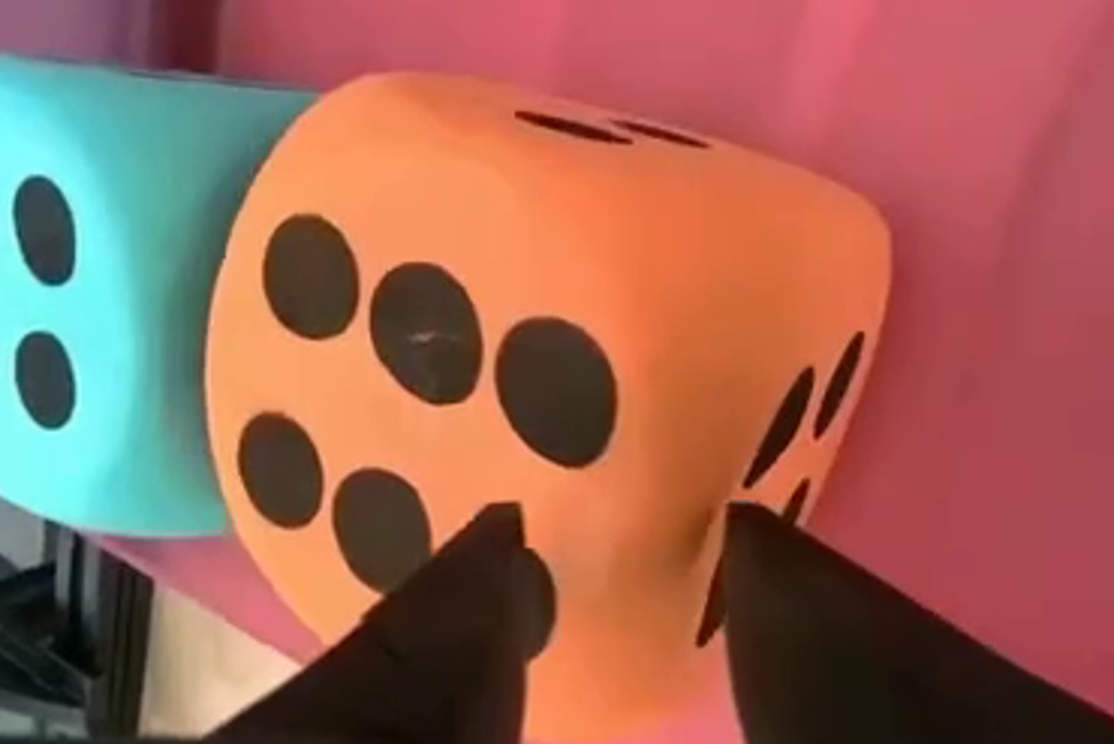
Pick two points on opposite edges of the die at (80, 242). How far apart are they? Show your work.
True size ≈ 7.5 cm
Edges: (26, 507), (116, 71)
Size in the image = √((116 - 26)² + (507 - 71)²) = 445 px
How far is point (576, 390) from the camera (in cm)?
10.3
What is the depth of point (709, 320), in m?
0.105
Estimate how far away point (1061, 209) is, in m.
0.151
